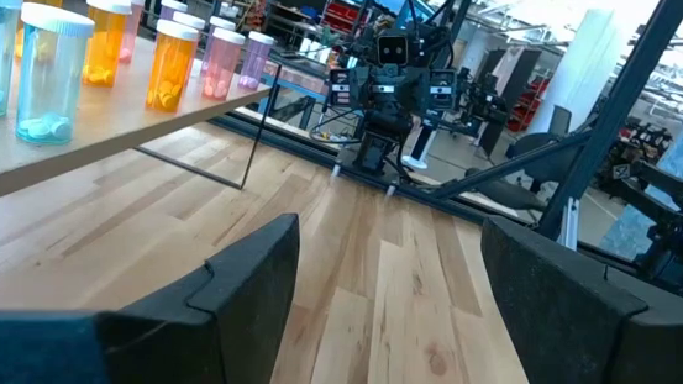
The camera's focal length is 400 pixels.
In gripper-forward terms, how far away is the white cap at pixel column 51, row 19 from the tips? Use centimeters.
9.4 centimeters
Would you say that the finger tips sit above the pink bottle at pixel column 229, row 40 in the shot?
Nope
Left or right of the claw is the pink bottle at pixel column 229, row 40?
Left
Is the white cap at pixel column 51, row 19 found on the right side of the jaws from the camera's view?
Nope
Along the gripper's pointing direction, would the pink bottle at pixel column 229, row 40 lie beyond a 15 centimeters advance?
Yep
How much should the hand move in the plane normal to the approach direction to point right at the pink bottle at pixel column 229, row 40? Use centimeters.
13.1 centimeters to the left, 3.9 centimeters up
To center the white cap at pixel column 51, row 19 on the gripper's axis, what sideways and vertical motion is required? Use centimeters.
15.1 centimeters to the left, 5.6 centimeters up
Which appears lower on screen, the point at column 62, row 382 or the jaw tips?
The point at column 62, row 382
